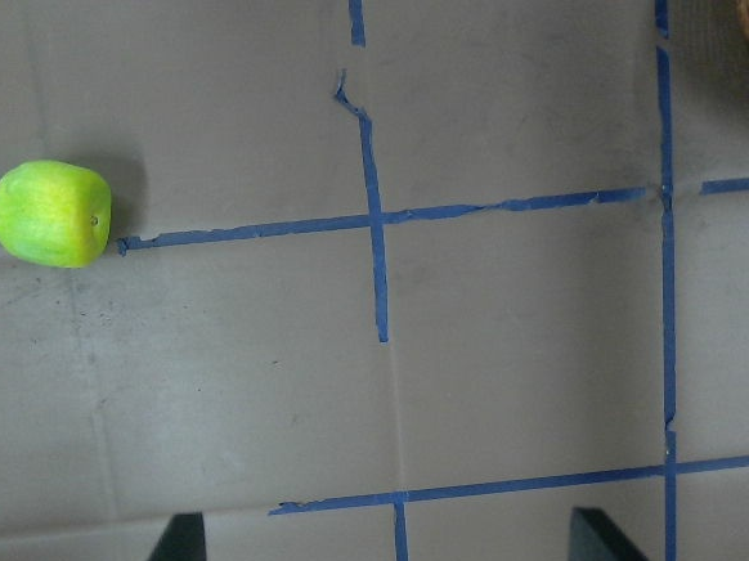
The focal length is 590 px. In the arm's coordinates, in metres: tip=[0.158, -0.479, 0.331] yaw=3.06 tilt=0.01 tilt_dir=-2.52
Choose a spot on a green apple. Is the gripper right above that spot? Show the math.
Green apple: pixel (52, 205)
Spot straight below the gripper: (352, 344)
Offset right in the image: about -0.205 m
Offset up in the image: about 0.112 m
Image right, in the arm's axes = (cos(yaw), sin(yaw)) = (cos(3.06), sin(3.06)) = (-0.997, 0.082)
Image up, in the arm's axes = (-sin(yaw), cos(yaw)) = (-0.082, -0.997)
Move = offset right * image right + offset up * image up = -0.205 * (-0.997, 0.082) + 0.112 * (-0.082, -0.997) = (0.195, -0.128) m
New position = tip + move = (0.158, -0.479) + (0.195, -0.128) = (0.353, -0.607) m
Length of the move = sqrt(0.195^2 + (-0.128)^2) = 0.233 m
Lined up (within 0.02 m)? 0.233 >= 0.02, so no
